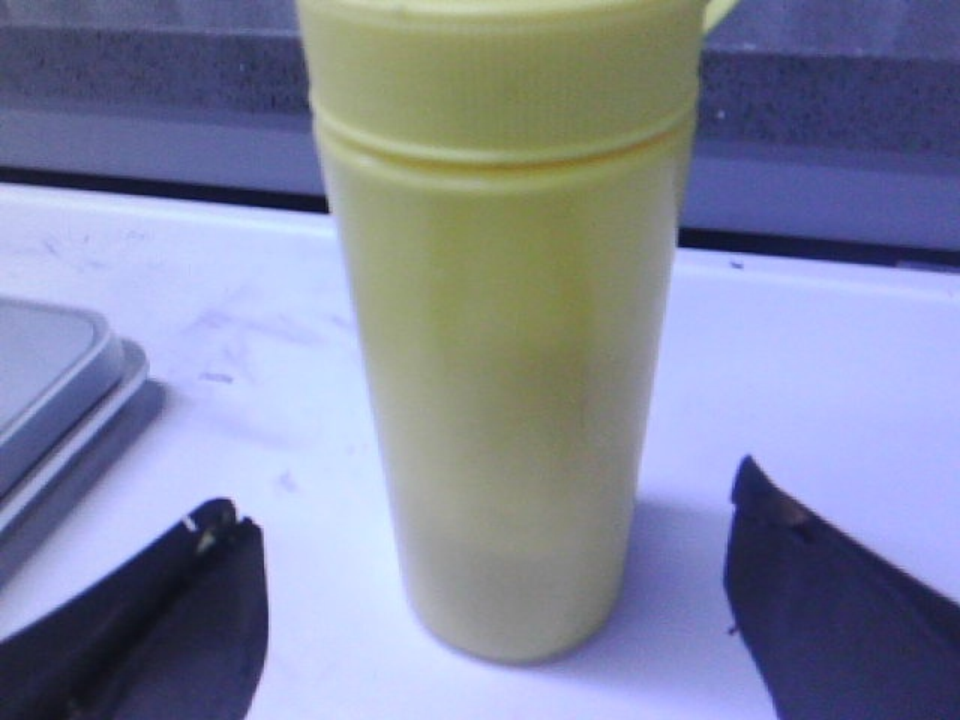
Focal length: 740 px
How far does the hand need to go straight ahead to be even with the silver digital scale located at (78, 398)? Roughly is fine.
12 centimeters
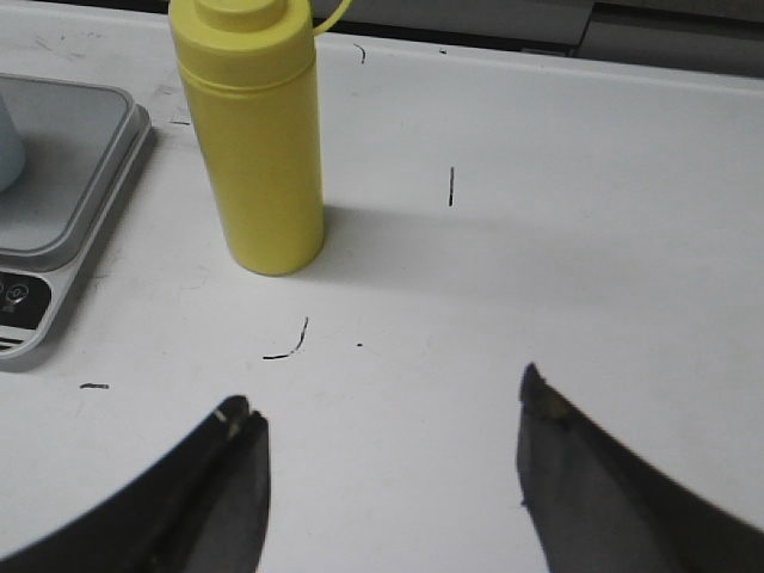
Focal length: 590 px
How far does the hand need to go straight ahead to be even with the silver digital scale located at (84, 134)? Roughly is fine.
29 centimeters
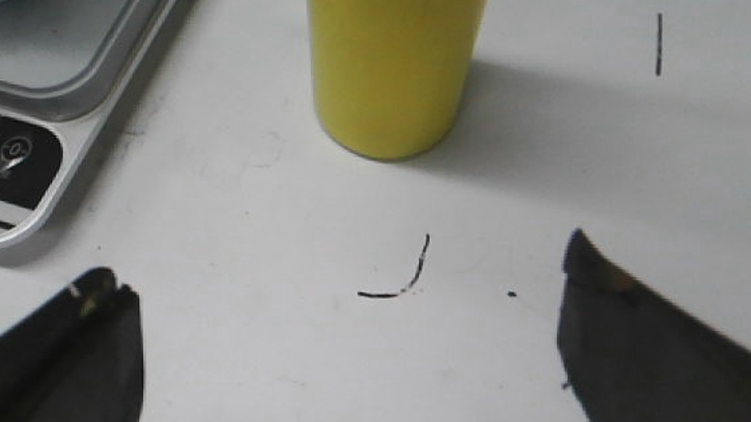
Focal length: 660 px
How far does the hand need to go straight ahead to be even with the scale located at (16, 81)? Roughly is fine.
15 centimeters
